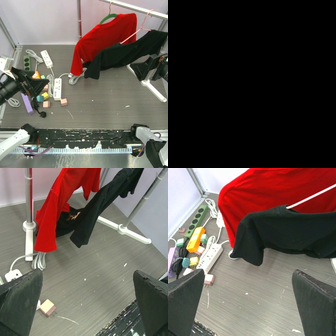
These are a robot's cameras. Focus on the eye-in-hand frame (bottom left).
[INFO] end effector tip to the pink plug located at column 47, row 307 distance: 424 mm
